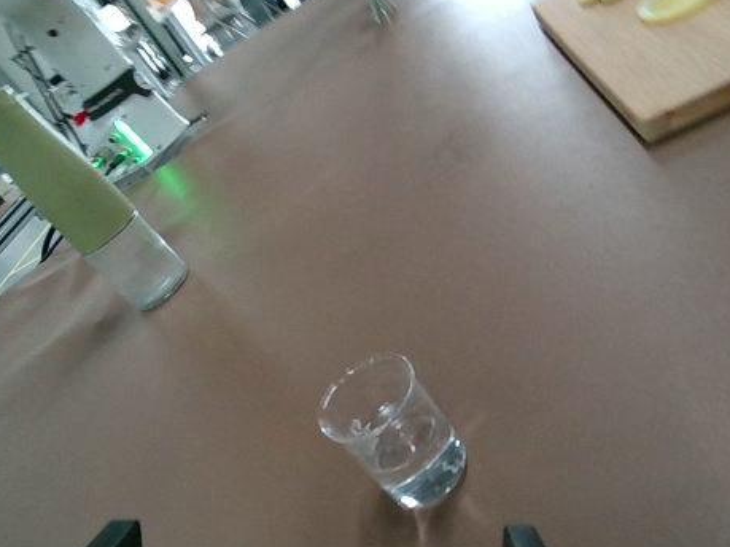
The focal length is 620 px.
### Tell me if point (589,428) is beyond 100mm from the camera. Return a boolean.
true

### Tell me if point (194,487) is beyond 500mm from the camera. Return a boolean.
false

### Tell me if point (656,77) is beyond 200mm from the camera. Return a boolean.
true

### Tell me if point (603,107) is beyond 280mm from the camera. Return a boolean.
true

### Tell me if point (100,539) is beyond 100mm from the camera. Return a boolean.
true

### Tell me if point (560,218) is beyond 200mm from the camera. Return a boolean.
true

